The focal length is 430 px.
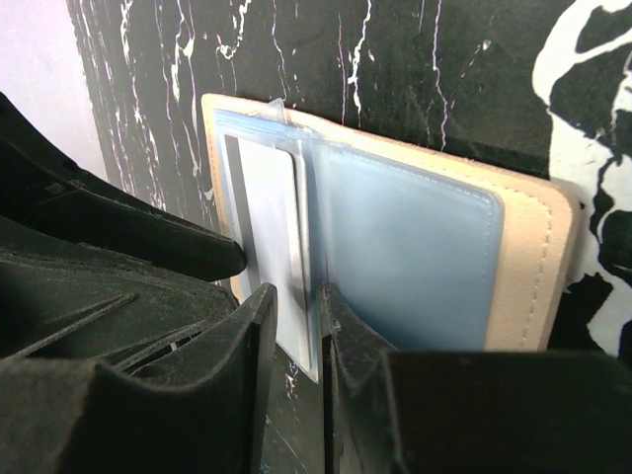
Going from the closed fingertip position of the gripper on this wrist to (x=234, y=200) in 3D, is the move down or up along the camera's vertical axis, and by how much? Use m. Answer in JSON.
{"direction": "up", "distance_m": 0.034}

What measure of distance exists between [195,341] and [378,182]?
5.8cm

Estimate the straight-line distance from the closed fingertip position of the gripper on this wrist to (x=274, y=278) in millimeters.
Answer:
22

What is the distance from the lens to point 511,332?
0.282ft

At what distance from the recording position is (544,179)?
0.259 ft

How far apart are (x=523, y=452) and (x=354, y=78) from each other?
10.4 centimetres

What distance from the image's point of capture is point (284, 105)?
0.486ft

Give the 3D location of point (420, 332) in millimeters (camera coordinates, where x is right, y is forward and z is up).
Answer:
(27, 110, -25)

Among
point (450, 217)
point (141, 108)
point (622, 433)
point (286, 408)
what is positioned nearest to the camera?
point (622, 433)

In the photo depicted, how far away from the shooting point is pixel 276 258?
16.2 centimetres

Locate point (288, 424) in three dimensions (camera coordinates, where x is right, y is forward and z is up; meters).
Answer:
(-0.015, 0.229, -0.101)

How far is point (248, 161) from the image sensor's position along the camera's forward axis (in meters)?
0.159

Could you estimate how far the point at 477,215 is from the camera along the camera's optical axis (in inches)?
3.40

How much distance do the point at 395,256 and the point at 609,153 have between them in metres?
0.053

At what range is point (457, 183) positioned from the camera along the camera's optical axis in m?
0.089

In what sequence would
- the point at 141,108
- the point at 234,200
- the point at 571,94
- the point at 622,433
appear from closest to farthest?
the point at 622,433 → the point at 571,94 → the point at 234,200 → the point at 141,108

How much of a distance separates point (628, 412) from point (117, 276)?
0.143 metres

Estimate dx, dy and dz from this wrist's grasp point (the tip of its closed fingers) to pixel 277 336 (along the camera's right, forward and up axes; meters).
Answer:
(-0.009, 0.035, -0.024)

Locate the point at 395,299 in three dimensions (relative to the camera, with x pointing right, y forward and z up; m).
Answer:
(0.021, 0.115, -0.017)

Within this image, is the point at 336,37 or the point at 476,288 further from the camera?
the point at 336,37

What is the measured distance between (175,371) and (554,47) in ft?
0.275

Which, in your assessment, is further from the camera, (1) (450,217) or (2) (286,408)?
(2) (286,408)

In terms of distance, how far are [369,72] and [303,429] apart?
0.173m

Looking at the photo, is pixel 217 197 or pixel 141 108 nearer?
pixel 217 197

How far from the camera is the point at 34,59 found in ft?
1.634

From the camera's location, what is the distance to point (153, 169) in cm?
33.6

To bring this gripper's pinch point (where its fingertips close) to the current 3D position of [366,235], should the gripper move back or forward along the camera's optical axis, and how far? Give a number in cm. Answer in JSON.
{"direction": "back", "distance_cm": 3.0}
